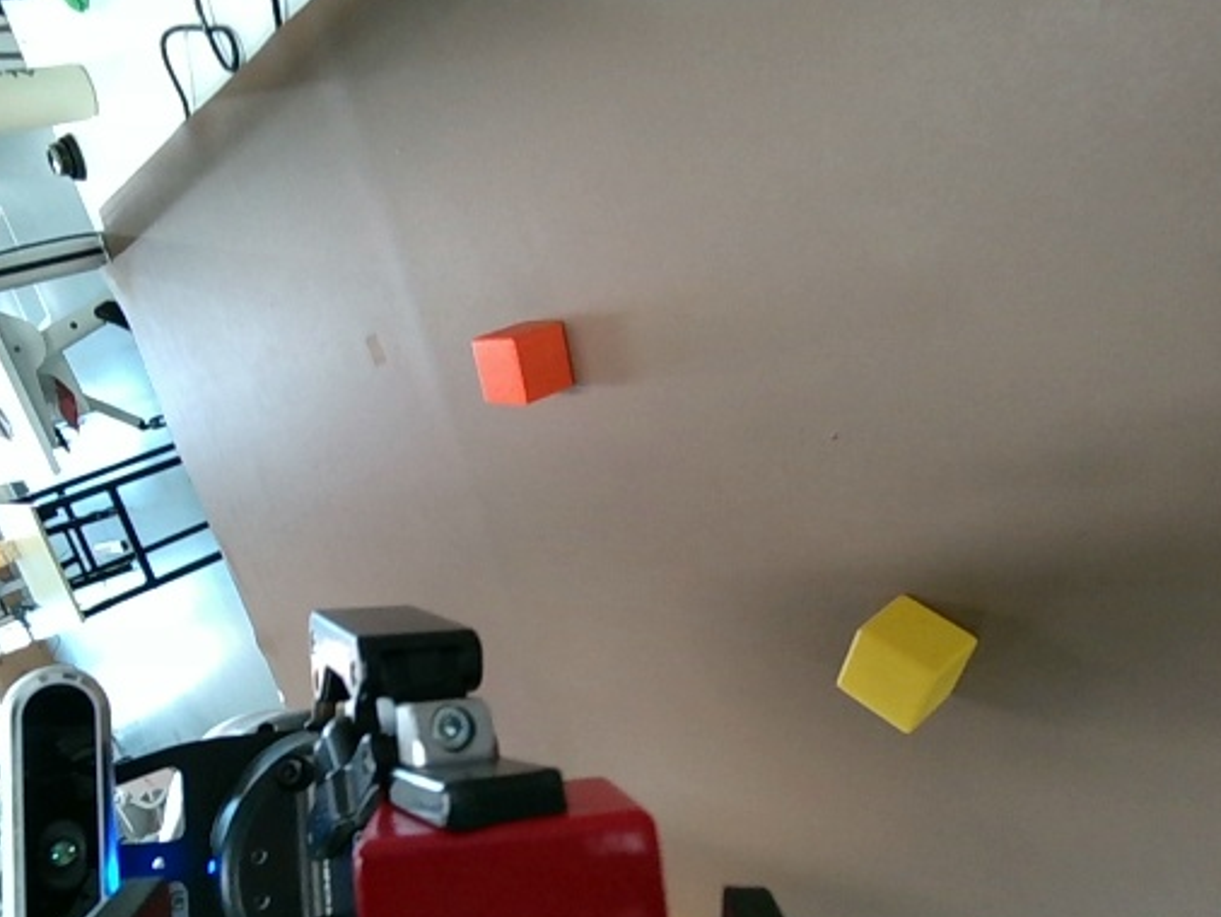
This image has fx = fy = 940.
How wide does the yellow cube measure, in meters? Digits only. 0.058
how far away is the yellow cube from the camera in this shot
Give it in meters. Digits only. 0.516
